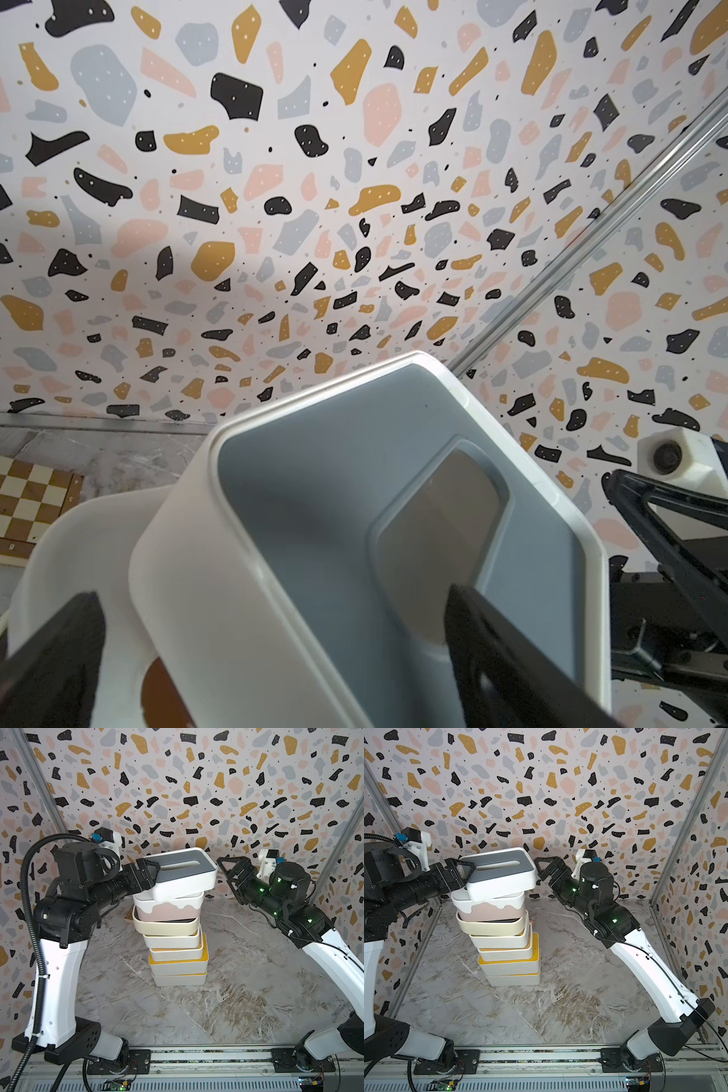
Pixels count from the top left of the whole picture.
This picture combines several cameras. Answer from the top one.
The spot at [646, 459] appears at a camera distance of 31.1 centimetres.
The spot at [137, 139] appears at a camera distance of 39.1 centimetres.
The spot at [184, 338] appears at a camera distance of 60.4 centimetres.
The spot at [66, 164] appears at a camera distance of 37.2 centimetres.
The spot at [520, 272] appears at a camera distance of 85.6 centimetres.
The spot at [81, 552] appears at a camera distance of 11.6 centimetres.
